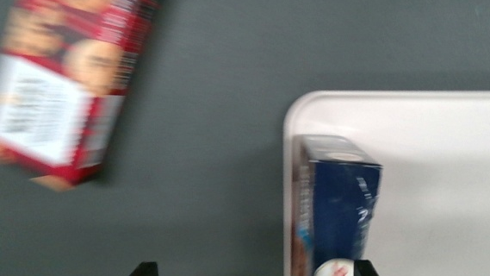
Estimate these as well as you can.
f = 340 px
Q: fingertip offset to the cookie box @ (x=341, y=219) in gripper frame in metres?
right: 0.045 meters, up: 0.017 meters, forward: 0.012 meters
